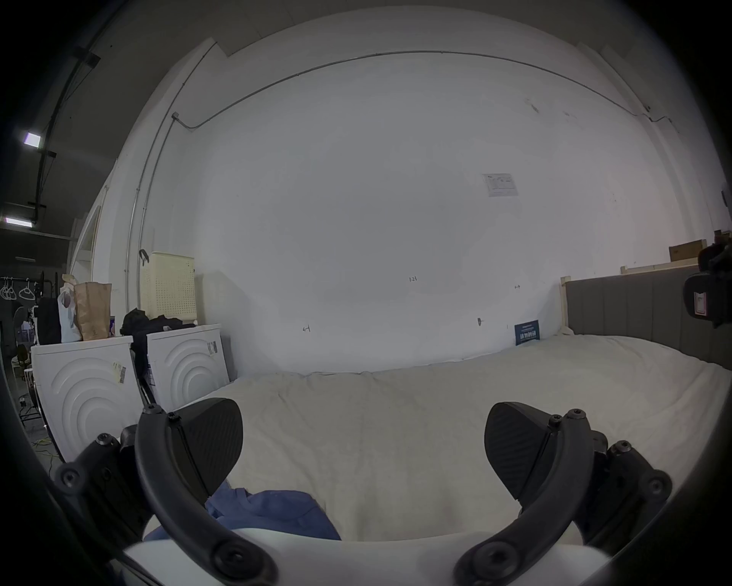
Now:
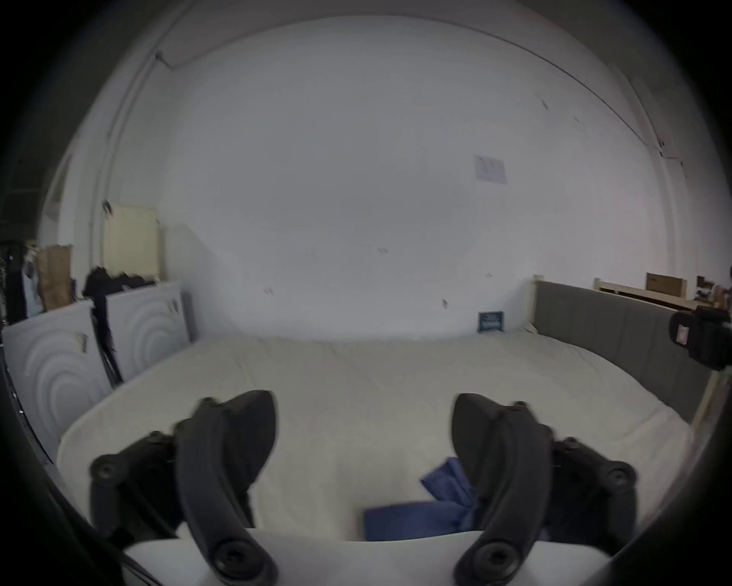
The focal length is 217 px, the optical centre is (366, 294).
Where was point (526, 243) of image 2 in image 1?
[547, 248]
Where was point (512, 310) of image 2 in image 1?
[547, 317]
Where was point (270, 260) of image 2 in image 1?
[306, 299]
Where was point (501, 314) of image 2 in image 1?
[536, 322]
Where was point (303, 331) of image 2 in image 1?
[342, 365]
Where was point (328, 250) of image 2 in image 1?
[360, 285]
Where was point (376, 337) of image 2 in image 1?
[415, 363]
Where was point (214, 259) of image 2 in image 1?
[251, 302]
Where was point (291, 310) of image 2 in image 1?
[330, 346]
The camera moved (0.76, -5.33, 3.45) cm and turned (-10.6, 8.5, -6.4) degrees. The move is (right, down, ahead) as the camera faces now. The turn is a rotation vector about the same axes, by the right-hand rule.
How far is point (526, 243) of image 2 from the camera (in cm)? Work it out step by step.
In image 1: (547, 248)
Lens distortion: too large to triangulate
Estimated depth ≈ 108.6 cm
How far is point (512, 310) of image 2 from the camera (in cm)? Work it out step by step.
In image 1: (547, 317)
Lens distortion: too large to triangulate
Estimated depth ≈ 114.4 cm
